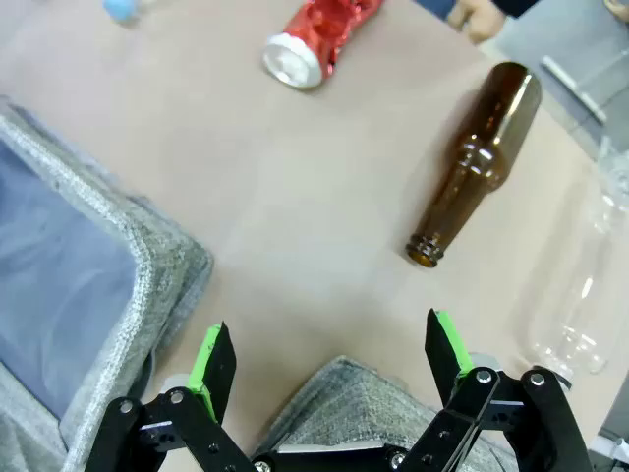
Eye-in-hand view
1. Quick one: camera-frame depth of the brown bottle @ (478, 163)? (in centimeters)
It's 23.2 cm away.
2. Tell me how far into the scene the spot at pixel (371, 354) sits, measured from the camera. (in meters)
That's 0.253 m.
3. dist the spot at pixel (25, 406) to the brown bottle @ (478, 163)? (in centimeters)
They're about 40.7 cm apart.
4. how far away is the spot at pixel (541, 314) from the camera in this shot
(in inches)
Looks like 10.8 in.
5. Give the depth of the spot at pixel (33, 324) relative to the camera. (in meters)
The camera is 0.220 m from the spot at pixel (33, 324).
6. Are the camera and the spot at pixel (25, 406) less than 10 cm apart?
no
